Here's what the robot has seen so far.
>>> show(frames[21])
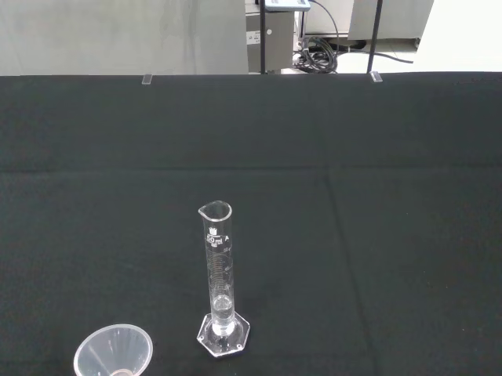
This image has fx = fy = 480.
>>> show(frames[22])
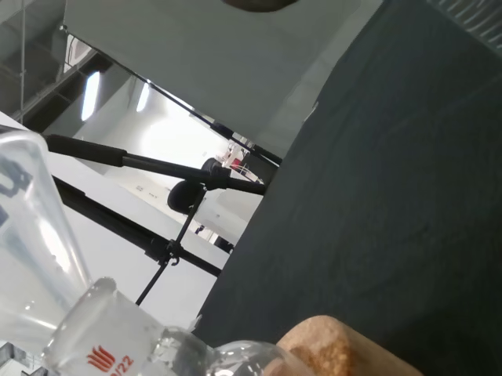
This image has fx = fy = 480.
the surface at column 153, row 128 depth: 5.924 m
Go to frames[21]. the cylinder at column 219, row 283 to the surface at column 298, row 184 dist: 0.328 m
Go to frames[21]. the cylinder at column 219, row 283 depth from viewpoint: 0.486 m
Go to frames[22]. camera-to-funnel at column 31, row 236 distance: 0.123 m
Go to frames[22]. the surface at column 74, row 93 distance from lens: 5.870 m
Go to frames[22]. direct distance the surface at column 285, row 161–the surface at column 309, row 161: 0.205 m
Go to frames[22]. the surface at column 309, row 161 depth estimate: 0.532 m
